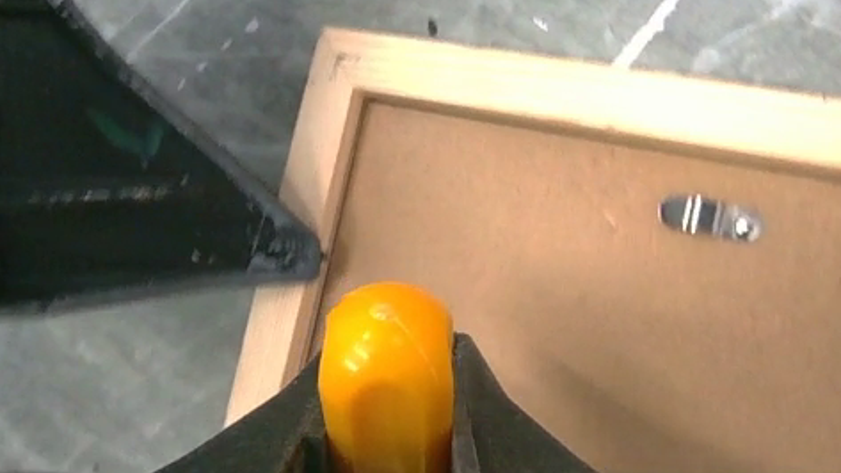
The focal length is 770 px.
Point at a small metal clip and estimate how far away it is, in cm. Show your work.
Pixel: (694, 216)
Opposite edges: (659, 209), (761, 224)
Size in pixels = √((761 - 659)² + (224 - 209)²) = 103 px
Physical size ≈ 2.3 cm
Distance from the camera = focal length × physical size / size in pixels = 770 × 2.3 / 103 = 17.2 cm
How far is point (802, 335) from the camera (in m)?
0.171
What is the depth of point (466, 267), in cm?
19.5
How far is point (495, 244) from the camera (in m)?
0.193
